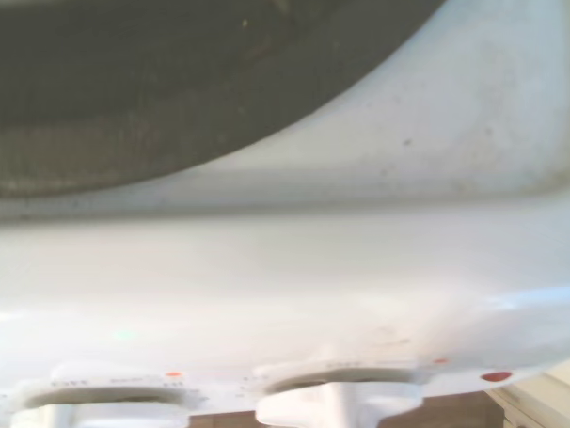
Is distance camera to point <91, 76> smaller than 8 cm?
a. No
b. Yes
a

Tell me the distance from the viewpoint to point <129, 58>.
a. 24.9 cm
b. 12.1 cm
b

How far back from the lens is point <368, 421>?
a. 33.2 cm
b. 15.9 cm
b

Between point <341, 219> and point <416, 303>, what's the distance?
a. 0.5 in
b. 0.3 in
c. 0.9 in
c

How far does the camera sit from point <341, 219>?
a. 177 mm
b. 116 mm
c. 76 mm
b

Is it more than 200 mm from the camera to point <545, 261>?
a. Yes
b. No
b

